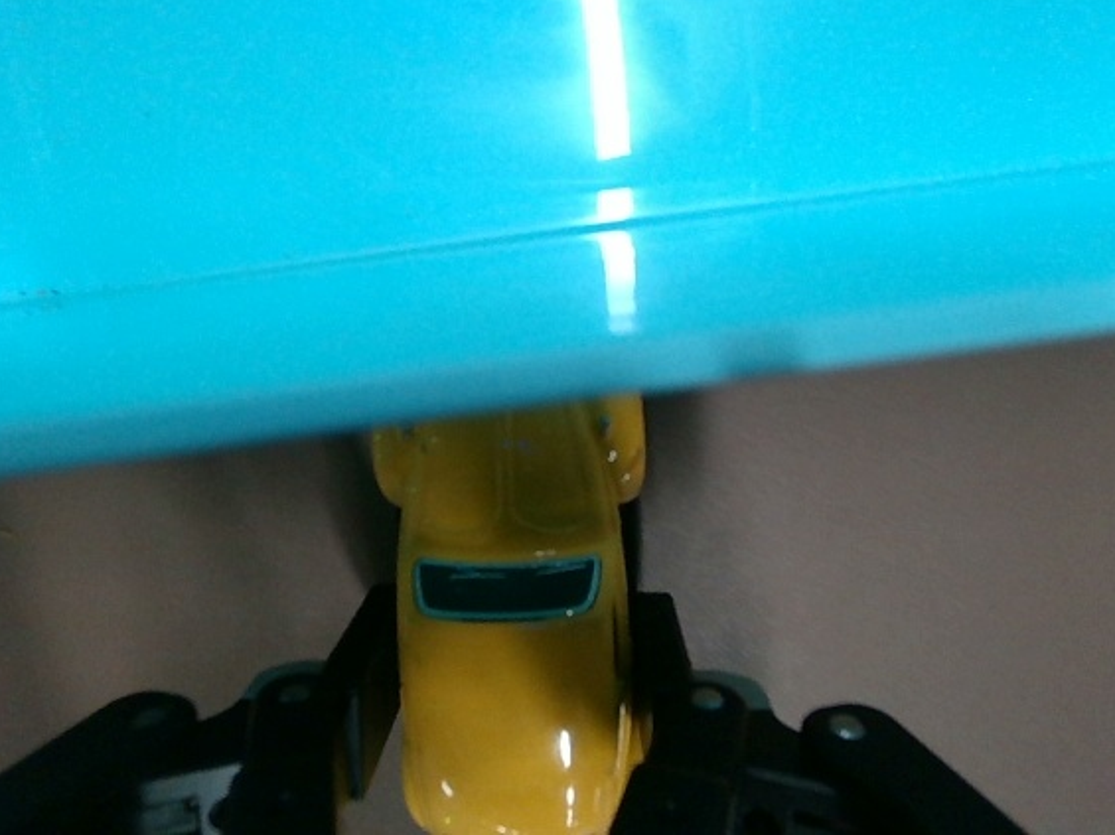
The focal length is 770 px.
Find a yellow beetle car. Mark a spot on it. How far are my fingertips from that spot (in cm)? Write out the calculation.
Where the fingertips would meet: pixel (520, 659), depth ≈ 16.4 cm
Yellow beetle car: pixel (516, 707), depth ≈ 12.2 cm
Forward = object depth − fingertip depth = 12.2 − 16.4 = -4.2 cm
Right of the fingertips ≈ 0.2 cm
Down from the fingertips ≈ -0.8 cm
Total distance = √(forward² + right² + down²) = √((-4.2)² + 0.2² + (-0.8)²) = 4.3 cm
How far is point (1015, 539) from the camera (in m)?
0.173
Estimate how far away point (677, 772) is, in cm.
9.3
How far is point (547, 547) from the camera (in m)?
0.128
